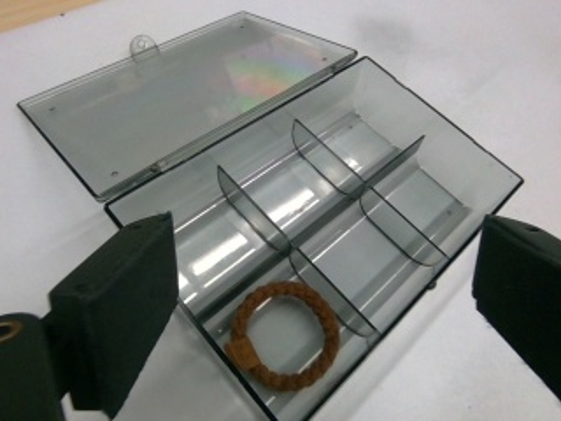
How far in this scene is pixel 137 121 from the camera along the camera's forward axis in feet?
0.810

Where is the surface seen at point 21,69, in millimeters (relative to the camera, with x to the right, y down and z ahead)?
(-174, -95, 261)

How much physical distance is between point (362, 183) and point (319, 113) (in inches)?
2.70

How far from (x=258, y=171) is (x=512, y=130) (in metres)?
0.205

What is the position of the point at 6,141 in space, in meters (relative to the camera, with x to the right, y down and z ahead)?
(-0.164, -0.042, 0.232)

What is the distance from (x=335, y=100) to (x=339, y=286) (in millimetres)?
130

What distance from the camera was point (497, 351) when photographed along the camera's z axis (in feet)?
0.671

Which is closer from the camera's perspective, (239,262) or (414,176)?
(239,262)

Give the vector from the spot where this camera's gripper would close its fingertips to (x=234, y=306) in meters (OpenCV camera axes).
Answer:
(-0.037, 0.042, 0.084)

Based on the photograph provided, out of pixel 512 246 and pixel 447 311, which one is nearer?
pixel 512 246

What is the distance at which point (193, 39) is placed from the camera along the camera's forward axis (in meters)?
0.293

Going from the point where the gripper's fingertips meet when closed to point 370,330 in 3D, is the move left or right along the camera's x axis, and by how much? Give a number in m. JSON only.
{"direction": "right", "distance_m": 0.029}

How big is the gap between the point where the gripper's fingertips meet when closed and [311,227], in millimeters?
112

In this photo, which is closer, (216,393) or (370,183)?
(216,393)

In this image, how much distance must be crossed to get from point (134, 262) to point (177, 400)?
0.128 m

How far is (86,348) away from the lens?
6.5 centimetres

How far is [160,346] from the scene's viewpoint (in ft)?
0.613

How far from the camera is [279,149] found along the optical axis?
24.8cm

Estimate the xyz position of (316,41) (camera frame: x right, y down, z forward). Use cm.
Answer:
(2.6, -12.0, 26.9)

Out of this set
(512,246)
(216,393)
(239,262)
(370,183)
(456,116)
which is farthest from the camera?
(456,116)

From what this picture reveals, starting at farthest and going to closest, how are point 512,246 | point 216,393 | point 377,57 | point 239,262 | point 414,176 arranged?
point 377,57
point 414,176
point 239,262
point 216,393
point 512,246

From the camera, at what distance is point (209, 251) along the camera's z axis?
21.1 cm

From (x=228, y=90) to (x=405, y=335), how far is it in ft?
0.641

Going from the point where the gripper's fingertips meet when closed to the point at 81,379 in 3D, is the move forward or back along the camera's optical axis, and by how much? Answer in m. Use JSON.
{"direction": "back", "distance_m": 0.046}

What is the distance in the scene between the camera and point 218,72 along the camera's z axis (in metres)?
0.276

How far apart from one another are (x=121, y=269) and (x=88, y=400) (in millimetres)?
23

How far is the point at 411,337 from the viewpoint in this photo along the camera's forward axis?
8.01 inches
